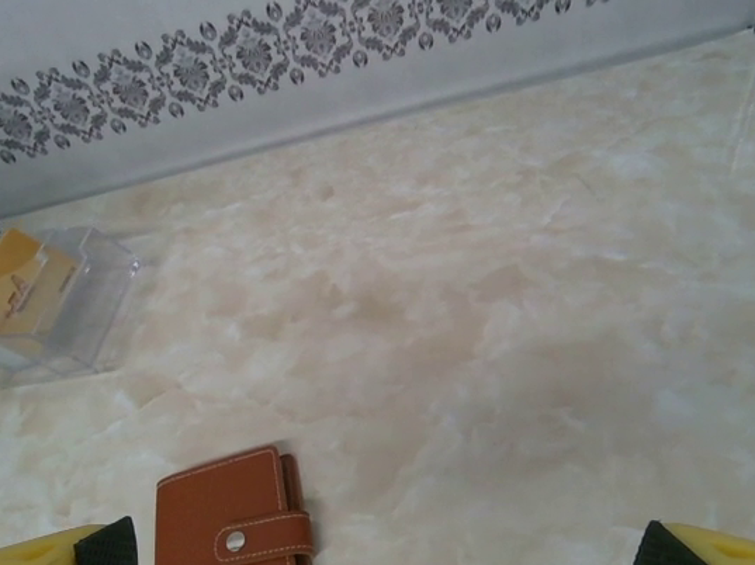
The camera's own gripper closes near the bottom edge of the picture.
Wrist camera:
**Along the gripper's pointing direction, how far is the fingertip plane from the card holder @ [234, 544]? Answer in cm.**
13.1 cm

**Is the card holder right of the gripper or left of it?**
left

